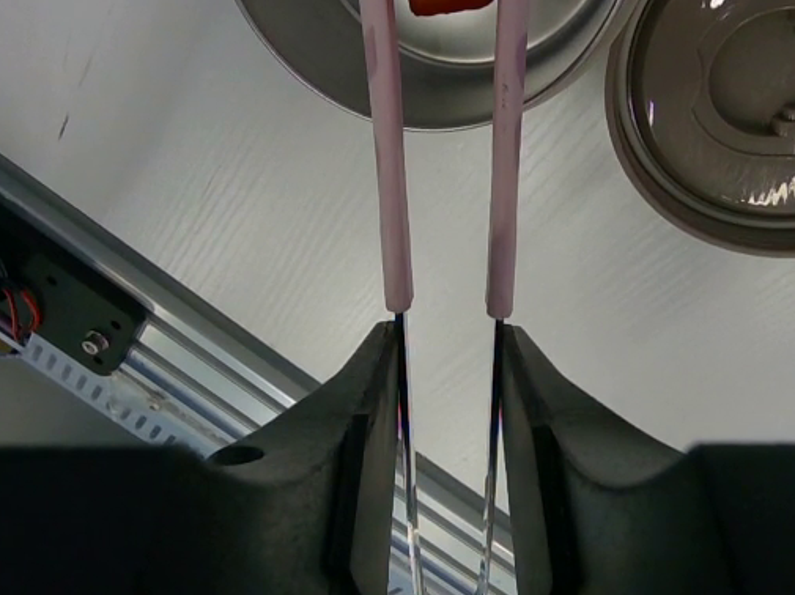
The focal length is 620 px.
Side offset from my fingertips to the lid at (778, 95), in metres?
Roughly 0.102 metres right for the lid at (778, 95).
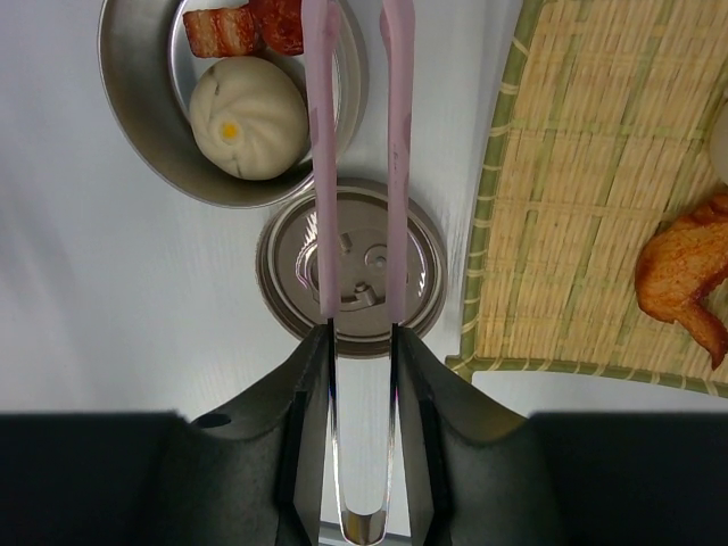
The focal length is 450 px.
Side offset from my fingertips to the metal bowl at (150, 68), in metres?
Roughly 0.108 metres left for the metal bowl at (150, 68).
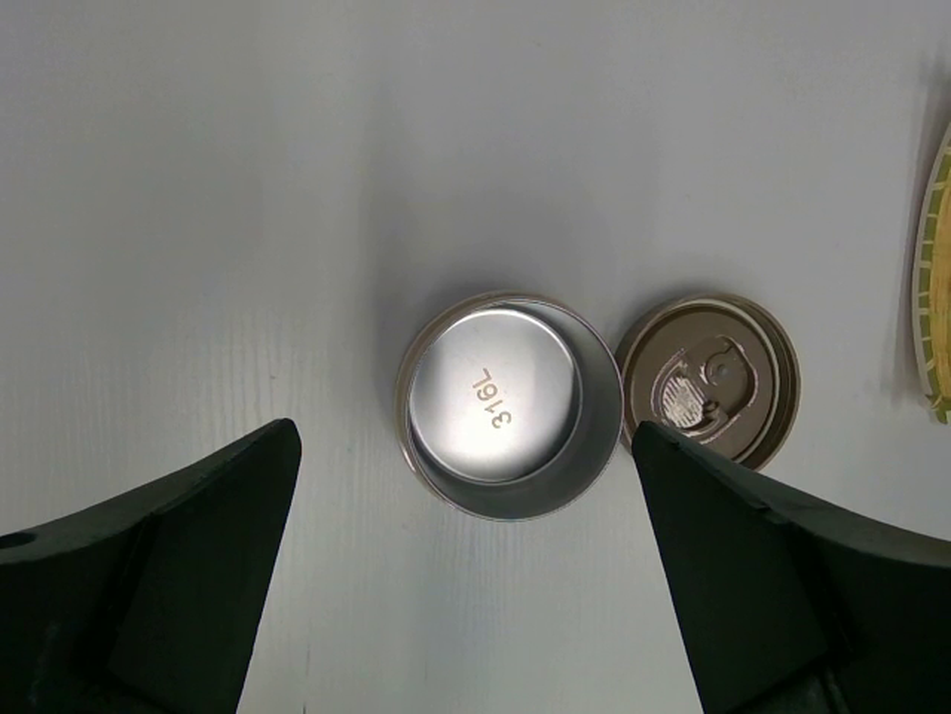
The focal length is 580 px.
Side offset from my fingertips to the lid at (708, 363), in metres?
Roughly 0.138 metres right for the lid at (708, 363).
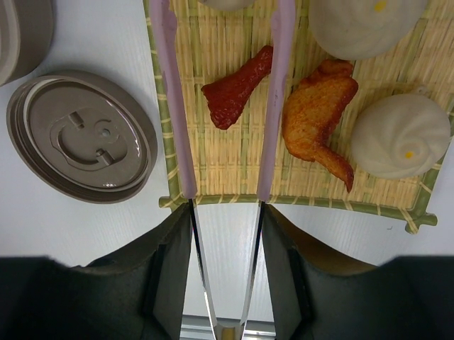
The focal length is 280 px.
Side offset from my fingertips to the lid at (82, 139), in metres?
Roughly 0.123 metres left for the lid at (82, 139).
